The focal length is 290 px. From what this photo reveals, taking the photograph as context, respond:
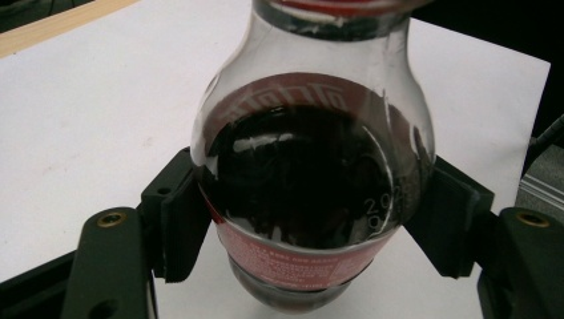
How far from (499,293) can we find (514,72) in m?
0.381

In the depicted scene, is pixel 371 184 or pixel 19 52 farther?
pixel 19 52

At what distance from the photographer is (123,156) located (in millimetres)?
233

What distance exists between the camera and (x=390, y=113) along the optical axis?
0.066 meters

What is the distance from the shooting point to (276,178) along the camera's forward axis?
0.068 m

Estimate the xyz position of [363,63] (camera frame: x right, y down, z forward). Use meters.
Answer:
(0.017, -0.020, 0.060)

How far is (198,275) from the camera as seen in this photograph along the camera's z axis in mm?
181

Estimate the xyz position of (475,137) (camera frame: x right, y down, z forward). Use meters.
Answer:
(0.182, -0.020, 0.267)

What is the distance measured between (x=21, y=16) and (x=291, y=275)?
6.416 ft

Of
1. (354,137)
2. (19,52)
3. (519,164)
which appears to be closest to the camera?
(354,137)

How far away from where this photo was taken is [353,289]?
179 millimetres

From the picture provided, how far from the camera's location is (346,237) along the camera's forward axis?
70 millimetres

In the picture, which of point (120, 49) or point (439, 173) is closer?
point (439, 173)

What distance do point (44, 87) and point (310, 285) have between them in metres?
0.325

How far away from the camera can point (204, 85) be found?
0.963ft

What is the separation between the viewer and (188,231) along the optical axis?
8.1 cm

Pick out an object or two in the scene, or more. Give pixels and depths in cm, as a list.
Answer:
- small cola bottle (313, 165): 6.6 cm

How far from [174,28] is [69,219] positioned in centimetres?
26.1
